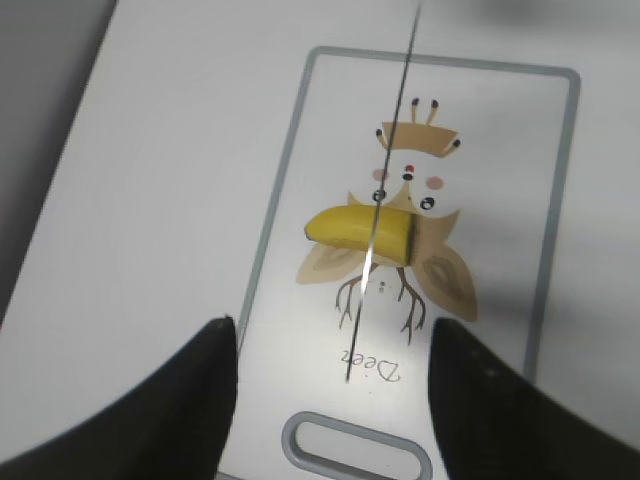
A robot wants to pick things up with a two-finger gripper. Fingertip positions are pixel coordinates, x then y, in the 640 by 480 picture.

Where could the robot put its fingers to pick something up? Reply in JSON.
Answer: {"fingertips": [[350, 267], [369, 196]]}

